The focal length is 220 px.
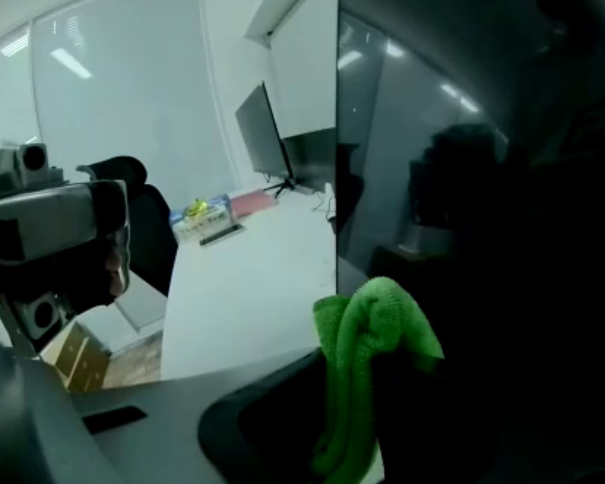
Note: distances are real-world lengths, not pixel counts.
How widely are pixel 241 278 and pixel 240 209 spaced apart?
57.7 cm

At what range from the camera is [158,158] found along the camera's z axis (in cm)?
132.0

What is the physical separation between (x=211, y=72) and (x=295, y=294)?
1.58 meters

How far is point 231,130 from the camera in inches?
55.79

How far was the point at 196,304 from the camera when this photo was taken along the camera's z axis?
43.6 cm

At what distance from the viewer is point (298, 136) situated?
914mm

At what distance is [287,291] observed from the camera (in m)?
0.41

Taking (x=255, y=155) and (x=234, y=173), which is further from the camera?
(x=234, y=173)

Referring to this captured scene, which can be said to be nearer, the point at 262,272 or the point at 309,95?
the point at 262,272

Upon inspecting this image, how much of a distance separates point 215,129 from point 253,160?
16.81 inches

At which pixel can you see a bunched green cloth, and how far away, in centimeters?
[358, 369], 8.8 centimeters

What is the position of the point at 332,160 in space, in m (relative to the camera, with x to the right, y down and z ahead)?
(0.098, -0.289, 0.748)

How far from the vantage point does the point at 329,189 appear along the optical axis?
33.37 inches

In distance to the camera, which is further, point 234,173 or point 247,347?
point 234,173

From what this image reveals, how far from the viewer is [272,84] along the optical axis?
136.7 cm

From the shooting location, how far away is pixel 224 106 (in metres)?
1.35

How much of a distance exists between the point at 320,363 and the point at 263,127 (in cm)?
94.9

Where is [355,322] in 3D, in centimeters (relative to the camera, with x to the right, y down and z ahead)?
(2.3, 3.6, 9.3)
